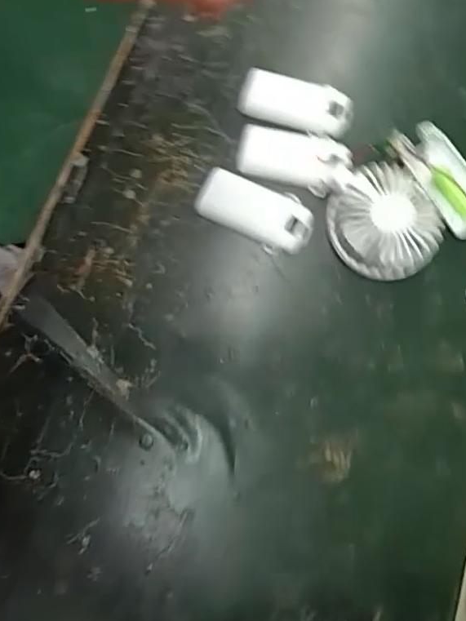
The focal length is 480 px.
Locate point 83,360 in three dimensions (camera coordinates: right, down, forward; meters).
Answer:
(-0.114, 0.034, 0.398)

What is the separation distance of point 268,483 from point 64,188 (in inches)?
11.48

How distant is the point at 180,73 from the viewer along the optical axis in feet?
1.351

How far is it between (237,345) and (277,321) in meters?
0.037

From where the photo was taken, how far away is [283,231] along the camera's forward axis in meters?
0.385

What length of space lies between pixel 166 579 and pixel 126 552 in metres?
0.034

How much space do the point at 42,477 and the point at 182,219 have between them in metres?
0.218

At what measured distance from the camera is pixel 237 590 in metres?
0.387

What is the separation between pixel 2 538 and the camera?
0.399 m

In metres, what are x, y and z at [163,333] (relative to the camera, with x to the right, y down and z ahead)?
(-0.054, 0.015, 0.399)

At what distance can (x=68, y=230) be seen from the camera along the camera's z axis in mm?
408

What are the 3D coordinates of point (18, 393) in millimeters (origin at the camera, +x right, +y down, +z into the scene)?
(-163, 58, 404)

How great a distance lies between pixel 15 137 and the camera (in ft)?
3.684

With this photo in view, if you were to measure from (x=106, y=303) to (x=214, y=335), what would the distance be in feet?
0.299

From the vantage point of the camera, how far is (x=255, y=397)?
1.292 feet

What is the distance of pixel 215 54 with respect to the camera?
408 millimetres

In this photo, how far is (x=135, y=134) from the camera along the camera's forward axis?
0.410 m

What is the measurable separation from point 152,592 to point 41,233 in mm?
281
